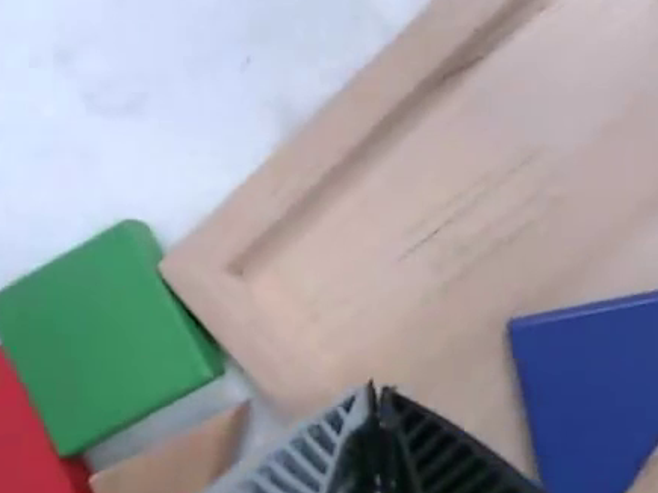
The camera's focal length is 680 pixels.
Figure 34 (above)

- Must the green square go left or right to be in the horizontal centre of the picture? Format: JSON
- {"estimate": "right"}
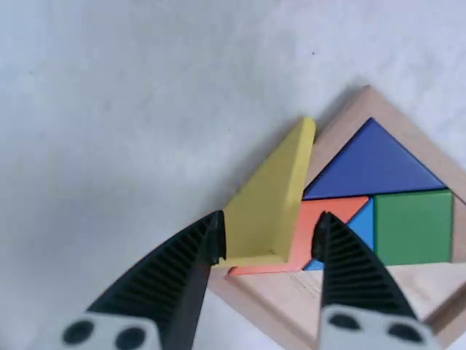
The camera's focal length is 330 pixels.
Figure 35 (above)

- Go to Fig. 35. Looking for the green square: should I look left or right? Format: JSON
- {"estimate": "right"}
